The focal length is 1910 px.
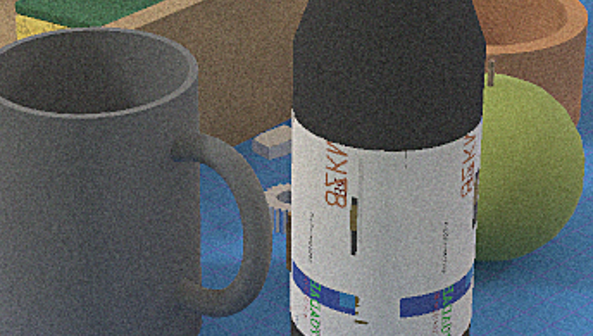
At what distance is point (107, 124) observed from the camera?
2.070 ft

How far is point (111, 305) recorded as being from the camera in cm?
66.3

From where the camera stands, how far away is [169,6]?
0.786 meters

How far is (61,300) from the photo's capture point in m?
0.662

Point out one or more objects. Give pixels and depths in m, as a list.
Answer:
- mug [106,202]: 0.644 m
- plug [273,143]: 0.825 m

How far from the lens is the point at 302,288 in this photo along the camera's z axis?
0.622 m

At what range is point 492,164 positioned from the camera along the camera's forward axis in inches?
27.92

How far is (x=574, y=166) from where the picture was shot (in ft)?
2.381
